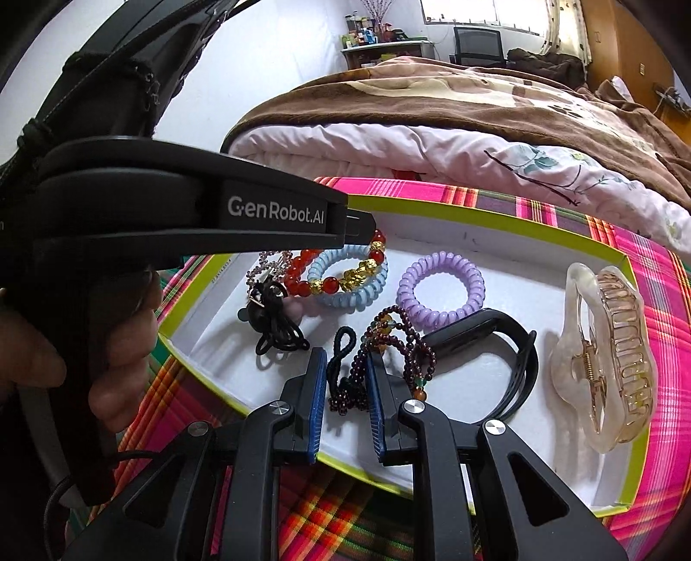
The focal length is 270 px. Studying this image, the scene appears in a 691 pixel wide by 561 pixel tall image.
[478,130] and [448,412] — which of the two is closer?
[448,412]

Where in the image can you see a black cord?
[340, 349]

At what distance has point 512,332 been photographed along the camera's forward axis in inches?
4.37

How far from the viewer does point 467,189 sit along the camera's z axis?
0.212 metres

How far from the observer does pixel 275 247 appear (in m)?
0.065

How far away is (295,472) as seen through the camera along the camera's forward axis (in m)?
0.108

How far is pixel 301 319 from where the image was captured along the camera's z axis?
0.518 feet

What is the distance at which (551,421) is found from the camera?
0.290 feet

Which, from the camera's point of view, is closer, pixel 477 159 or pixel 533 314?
pixel 533 314

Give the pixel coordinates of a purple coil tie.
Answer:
(440, 285)

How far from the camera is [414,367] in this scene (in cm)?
11.1

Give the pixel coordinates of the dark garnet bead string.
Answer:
[403, 340]

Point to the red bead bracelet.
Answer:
(302,276)

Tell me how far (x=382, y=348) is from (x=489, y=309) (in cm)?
5.7

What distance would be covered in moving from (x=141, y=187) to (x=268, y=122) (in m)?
0.681

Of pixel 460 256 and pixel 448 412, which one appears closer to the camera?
pixel 448 412

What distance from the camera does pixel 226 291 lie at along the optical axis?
192 millimetres

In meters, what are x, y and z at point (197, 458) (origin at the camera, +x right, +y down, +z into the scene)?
(-0.039, 0.045, 0.052)

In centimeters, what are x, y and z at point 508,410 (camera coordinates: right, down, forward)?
(7.7, 5.6, 9.7)

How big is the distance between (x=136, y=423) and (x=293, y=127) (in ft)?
2.070

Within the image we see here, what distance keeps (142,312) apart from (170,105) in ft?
4.612
